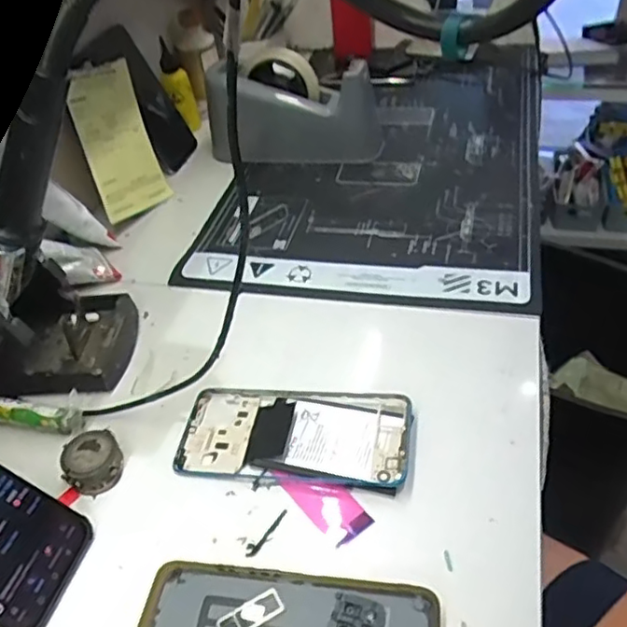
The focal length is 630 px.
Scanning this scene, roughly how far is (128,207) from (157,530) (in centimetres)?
39.2

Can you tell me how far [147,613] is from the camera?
14.30 inches

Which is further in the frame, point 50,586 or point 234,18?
point 50,586

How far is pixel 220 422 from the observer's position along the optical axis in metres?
0.47

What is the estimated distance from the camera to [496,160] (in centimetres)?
71.6

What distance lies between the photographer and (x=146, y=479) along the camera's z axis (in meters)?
0.44

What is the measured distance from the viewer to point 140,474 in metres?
0.44

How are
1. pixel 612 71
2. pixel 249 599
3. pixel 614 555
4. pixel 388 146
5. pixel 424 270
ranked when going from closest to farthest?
1. pixel 249 599
2. pixel 424 270
3. pixel 388 146
4. pixel 614 555
5. pixel 612 71

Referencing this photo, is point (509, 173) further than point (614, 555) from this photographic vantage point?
No

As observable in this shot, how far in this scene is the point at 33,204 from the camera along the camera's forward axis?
44.0 centimetres

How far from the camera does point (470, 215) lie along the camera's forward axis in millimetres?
632

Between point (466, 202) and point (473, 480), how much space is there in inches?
13.11

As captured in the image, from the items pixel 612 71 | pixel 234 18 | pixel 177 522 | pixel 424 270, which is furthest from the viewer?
pixel 612 71

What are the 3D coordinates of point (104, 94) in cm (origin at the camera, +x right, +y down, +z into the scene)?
(-22.5, -23.5, 67.2)

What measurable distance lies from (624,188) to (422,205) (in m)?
0.96

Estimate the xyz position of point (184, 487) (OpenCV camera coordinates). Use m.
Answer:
(-0.089, 0.119, 0.429)

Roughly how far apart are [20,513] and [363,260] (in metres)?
0.35

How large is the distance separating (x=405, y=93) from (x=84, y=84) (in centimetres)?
44.2

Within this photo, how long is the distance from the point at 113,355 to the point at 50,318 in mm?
85

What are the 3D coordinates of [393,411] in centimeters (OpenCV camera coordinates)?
(5.8, 7.1, 45.2)

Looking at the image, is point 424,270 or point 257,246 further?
point 257,246

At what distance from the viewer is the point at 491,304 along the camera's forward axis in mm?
530

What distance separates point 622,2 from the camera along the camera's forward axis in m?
1.61
